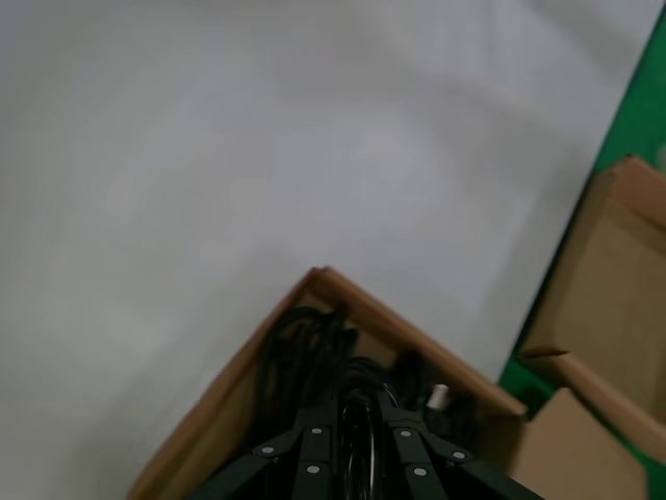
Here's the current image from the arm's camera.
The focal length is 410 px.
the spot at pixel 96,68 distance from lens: 14.1 inches
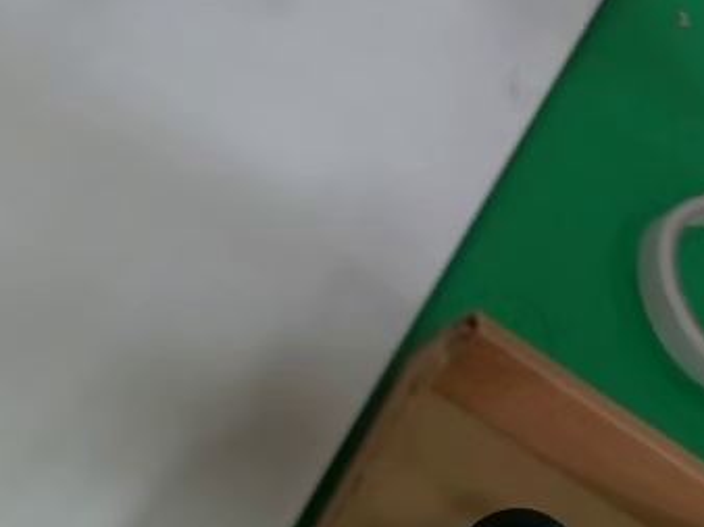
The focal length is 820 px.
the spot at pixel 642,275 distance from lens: 12.7 inches
